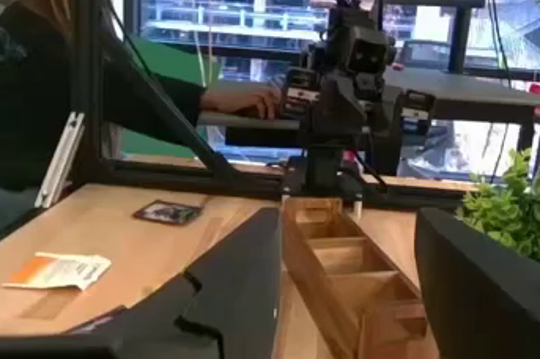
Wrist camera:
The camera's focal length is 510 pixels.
With the wooden divided tray at (347, 288) as the reference, the small green plant lies to the right in the picture.
Toward the wooden divided tray at (347, 288), the small green plant must move in the image in this vertical direction: down.
